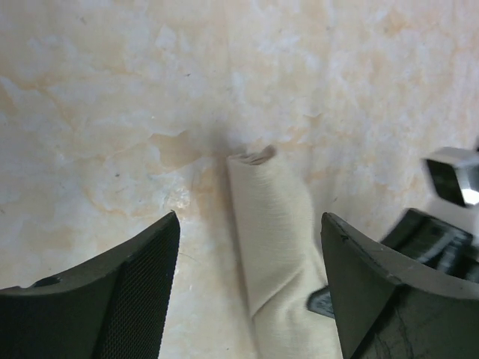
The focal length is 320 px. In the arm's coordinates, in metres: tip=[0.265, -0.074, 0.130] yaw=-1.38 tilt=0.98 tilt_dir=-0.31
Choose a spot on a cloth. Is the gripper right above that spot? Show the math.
Cloth: pixel (281, 259)
Where the gripper would land: (162, 199)
Gap right in the picture ~ 0.083 m
Gap up in the picture ~ -0.051 m
Picture right, in the arm's axes = (cos(yaw), sin(yaw)) = (cos(-1.38), sin(-1.38)) = (0.190, -0.982)
Picture up, in the arm's axes = (-sin(yaw), cos(yaw)) = (0.982, 0.190)
Move = gap right * picture right + gap up * picture up = 0.083 * (0.190, -0.982) + (-0.051) * (0.982, 0.190) = (-0.034, -0.091) m
Goal = tip + move = (0.265, -0.074) + (-0.034, -0.091) = (0.231, -0.165) m
Distance to move = sqrt((-0.034)**2 + (-0.091)**2) = 0.097 m
Lined up (within 0.02 m)? 0.097 >= 0.02, so no
